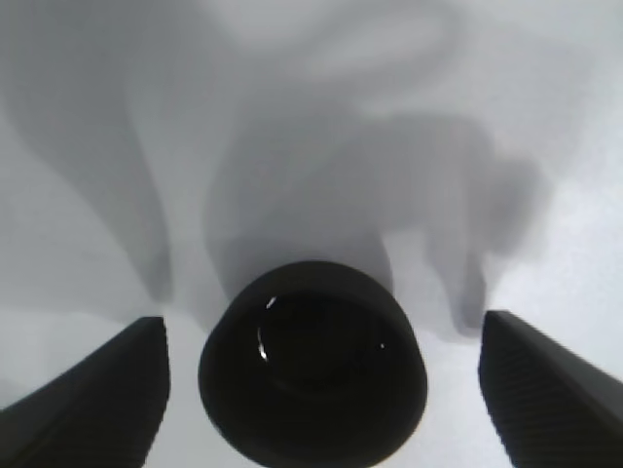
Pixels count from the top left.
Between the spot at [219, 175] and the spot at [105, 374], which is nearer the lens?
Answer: The spot at [105, 374], it seems.
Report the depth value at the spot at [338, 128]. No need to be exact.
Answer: Around 12cm.
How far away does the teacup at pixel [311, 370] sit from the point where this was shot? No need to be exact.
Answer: Depth: 13cm.
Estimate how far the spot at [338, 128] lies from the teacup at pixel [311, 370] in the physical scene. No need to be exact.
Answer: The distance is about 7cm.
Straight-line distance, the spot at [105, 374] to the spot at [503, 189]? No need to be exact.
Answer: Around 10cm.
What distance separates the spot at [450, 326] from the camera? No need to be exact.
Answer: Approximately 13cm.
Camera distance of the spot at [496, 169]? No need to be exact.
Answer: 12cm from the camera.
